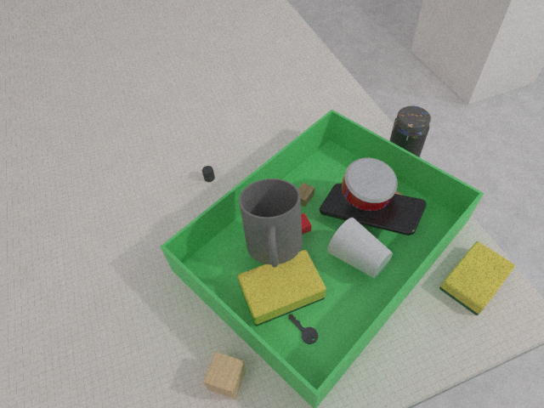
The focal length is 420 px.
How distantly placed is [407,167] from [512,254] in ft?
3.555

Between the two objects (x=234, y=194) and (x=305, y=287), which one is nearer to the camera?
(x=305, y=287)

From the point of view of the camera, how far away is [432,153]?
187.0 cm

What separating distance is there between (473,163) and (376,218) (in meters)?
1.375

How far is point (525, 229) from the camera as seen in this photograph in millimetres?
1611

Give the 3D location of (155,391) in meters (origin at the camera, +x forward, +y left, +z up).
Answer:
(0.565, 0.157, -0.253)

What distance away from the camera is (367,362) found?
0.575 metres

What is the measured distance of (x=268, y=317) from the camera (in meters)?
0.600

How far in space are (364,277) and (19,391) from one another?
514mm

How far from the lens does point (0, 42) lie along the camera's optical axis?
1107mm

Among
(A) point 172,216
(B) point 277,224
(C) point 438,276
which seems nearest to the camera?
(B) point 277,224

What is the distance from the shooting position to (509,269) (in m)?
0.620

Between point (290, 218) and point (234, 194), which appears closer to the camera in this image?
point (290, 218)

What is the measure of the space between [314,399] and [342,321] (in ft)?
0.437

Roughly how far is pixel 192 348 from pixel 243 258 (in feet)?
0.516

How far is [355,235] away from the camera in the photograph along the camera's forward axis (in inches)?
24.44

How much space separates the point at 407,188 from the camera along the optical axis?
2.463ft

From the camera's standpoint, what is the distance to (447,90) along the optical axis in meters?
2.124

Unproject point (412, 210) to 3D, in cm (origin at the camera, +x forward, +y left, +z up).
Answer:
(66.1, -22.2, -1.0)

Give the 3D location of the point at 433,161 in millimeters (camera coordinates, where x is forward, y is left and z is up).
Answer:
(1843, -709, 189)

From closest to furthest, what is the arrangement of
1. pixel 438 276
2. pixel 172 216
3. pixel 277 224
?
pixel 277 224
pixel 438 276
pixel 172 216

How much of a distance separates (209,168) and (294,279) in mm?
279
